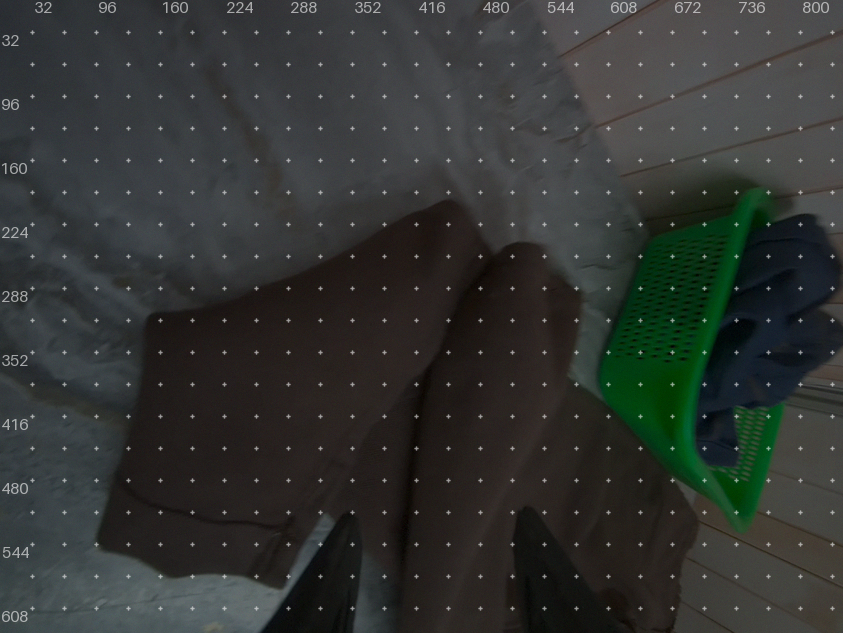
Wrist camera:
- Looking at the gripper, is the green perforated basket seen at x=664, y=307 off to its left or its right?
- Right, as far as I can tell.
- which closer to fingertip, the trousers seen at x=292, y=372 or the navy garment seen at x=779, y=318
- The trousers, it's closer.
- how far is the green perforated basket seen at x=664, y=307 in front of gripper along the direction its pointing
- Approx. 247 millimeters.
